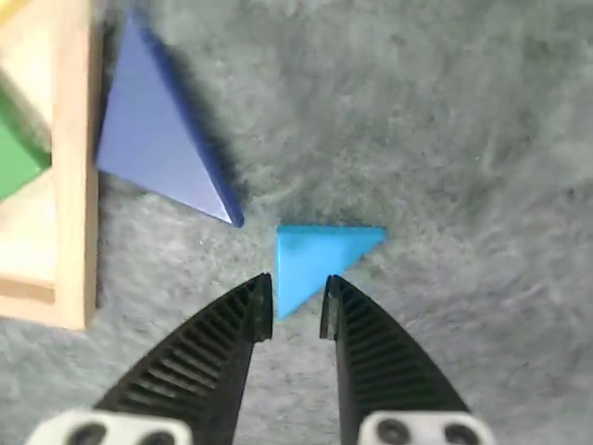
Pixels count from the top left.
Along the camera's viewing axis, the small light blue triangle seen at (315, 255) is 14.3 cm out.
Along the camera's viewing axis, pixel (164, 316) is 16.0 cm out.
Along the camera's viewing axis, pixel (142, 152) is 12.9 cm out.
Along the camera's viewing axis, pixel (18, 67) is 12.1 cm out.
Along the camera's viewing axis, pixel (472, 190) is 13.7 cm out.
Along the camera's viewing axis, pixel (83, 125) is 12.4 cm out.
